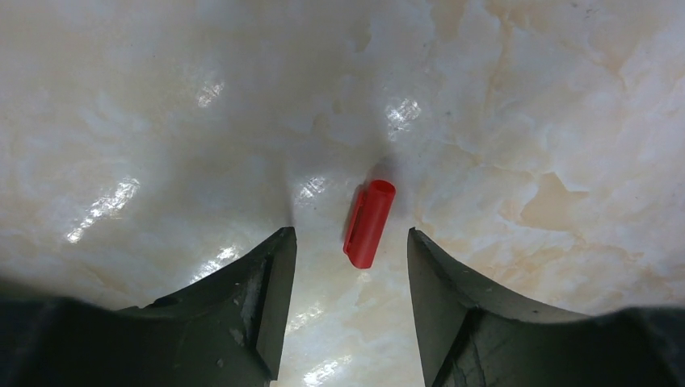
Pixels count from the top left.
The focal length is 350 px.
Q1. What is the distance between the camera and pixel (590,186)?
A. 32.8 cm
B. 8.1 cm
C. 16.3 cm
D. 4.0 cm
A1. C

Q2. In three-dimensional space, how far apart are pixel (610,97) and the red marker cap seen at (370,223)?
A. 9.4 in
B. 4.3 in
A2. B

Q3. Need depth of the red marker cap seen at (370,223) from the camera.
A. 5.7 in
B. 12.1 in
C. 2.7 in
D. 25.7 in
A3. A

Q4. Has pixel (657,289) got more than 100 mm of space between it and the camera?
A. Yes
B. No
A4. A

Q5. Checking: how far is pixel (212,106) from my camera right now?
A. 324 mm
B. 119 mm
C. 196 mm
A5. B

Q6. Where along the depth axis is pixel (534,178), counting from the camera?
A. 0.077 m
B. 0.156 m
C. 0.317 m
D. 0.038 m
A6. B

